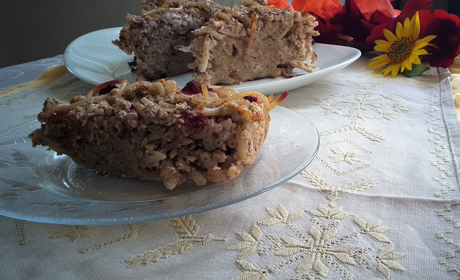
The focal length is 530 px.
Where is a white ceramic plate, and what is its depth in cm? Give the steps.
Location: (114, 64)
Endpoints: (64, 59), (356, 59)
Apparent size = 356 − 64 = 292 px
Physical size ≈ 26.5 cm
Distance from the camera = focal length × physical size ÷ apparent size = 530 × 26.5 ÷ 292 = 48.1 cm
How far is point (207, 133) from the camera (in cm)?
29.0
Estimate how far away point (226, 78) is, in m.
0.446
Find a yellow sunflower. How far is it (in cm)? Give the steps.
Location: (400, 48)
Endpoints: (375, 73), (419, 28)
Apparent size = √((419 − 375)² + (73 − 28)²) = 63 px
Physical size ≈ 5.6 cm
Distance from the camera = focal length × physical size ÷ apparent size = 530 × 5.6 ÷ 63 = 47.1 cm
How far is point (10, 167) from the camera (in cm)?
30.4
